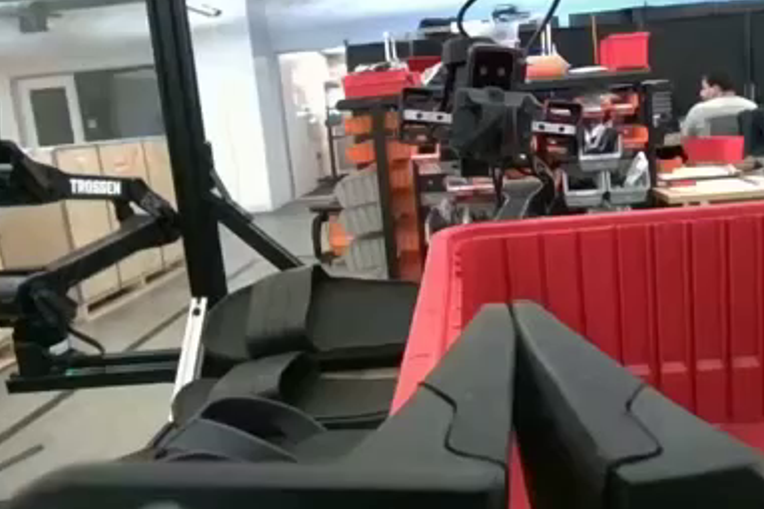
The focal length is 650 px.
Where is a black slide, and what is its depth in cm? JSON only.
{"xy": [336, 318], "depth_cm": 72.4}
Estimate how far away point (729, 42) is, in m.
4.87
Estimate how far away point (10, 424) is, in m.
2.78
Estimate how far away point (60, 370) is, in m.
0.84
